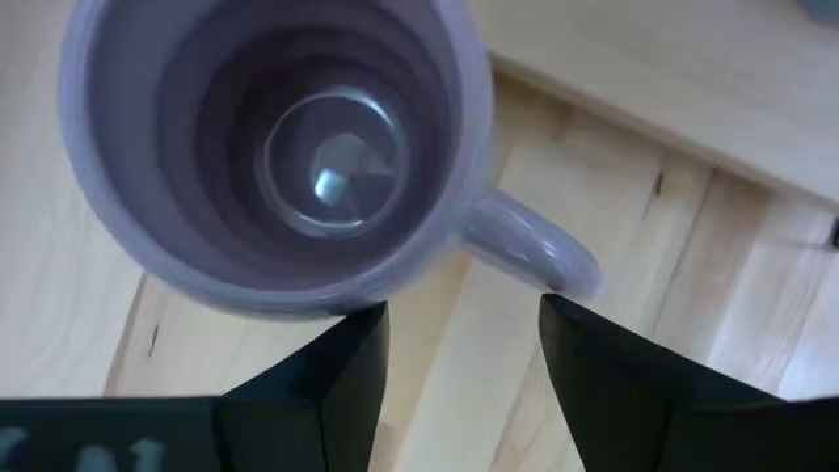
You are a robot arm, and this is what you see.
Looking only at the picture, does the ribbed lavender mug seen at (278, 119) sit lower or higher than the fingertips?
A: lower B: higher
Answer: B: higher
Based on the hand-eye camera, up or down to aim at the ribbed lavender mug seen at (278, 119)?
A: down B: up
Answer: B: up
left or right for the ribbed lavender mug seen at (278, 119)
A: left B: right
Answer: A: left
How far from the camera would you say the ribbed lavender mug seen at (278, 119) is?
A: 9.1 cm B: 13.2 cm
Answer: B: 13.2 cm
